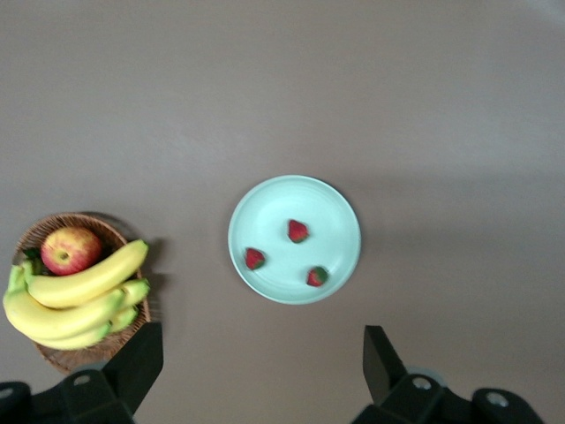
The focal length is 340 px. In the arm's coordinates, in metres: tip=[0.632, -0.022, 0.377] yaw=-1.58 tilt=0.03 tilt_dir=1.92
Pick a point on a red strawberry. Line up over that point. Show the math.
Red strawberry: at (298, 234)
Where the gripper would land: (286, 231)
Error right in the picture ≈ 0.018 m
Error up in the picture ≈ -0.002 m
Picture right, in the arm's axes = (cos(yaw), sin(yaw)) = (cos(-1.58), sin(-1.58)) = (-0.009, -1.000)
Picture up, in the arm's axes = (-sin(yaw), cos(yaw)) = (1.000, -0.009)
Move = error right · picture right + error up · picture up = 0.018 · (-0.009, -1.000) + (-0.002) · (1.000, -0.009) = (-0.002, -0.018) m
Goal = tip + move = (0.632, -0.022) + (-0.002, -0.018) = (0.630, -0.040) m
Length of the move = √((-0.002)² + (-0.018)²) = 0.018 m
Lined up to begin with (within 0.02 m)? 0.018 < 0.02, so yes
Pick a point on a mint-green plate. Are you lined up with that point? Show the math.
Mint-green plate: at (285, 198)
Where the gripper would land: (286, 231)
Error right in the picture ≈ -0.001 m
Error up in the picture ≈ 0.052 m
Picture right, in the arm's axes = (cos(yaw), sin(yaw)) = (cos(-1.58), sin(-1.58)) = (-0.009, -1.000)
Picture up, in the arm's axes = (-sin(yaw), cos(yaw)) = (1.000, -0.009)
Move = error right · picture right + error up · picture up = -0.001 · (-0.009, -1.000) + 0.052 · (1.000, -0.009) = (0.052, 0.001) m
Goal = tip + move = (0.632, -0.022) + (0.052, 0.001) = (0.684, -0.021) m
Length of the move = √(0.052² + 0.001²) = 0.052 m
Lined up (within 0.02 m)? 0.052 ≥ 0.02, so no
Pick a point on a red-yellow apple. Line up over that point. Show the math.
Red-yellow apple: at (71, 249)
Where the gripper would land: (286, 231)
Error right in the picture ≈ -0.306 m
Error up in the picture ≈ -0.012 m
Picture right, in the arm's axes = (cos(yaw), sin(yaw)) = (cos(-1.58), sin(-1.58)) = (-0.009, -1.000)
Picture up, in the arm's axes = (-sin(yaw), cos(yaw)) = (1.000, -0.009)
Move = error right · picture right + error up · picture up = -0.306 · (-0.009, -1.000) + (-0.012) · (1.000, -0.009) = (-0.009, 0.306) m
Goal = tip + move = (0.632, -0.022) + (-0.009, 0.306) = (0.623, 0.284) m
Length of the move = √((-0.009)² + 0.306²) = 0.306 m
Lined up to begin with (within 0.02 m)? 0.306 ≥ 0.02, so no
